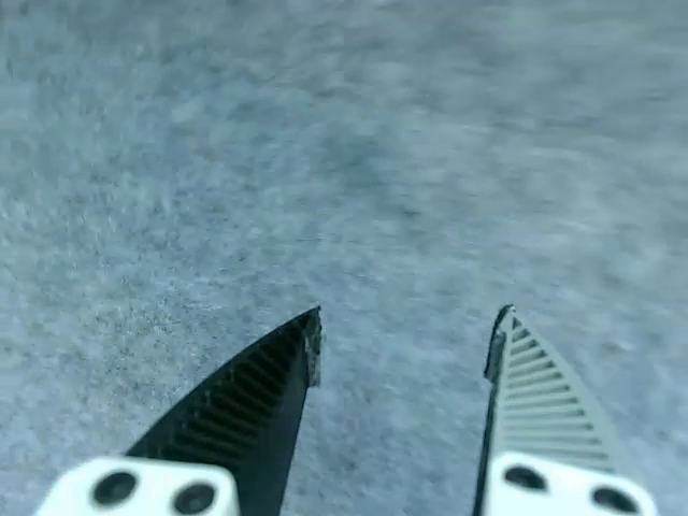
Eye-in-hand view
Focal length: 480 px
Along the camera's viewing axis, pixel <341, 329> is 0.179 m out.
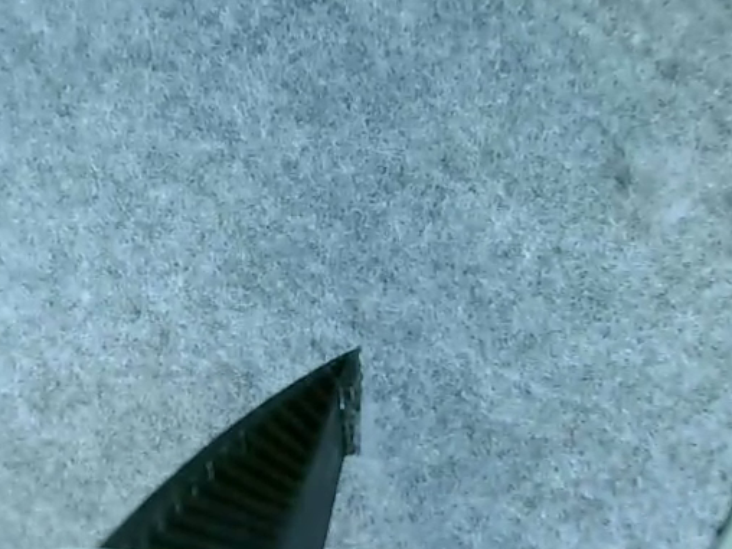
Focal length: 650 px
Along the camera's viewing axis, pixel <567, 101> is 0.152 m out.
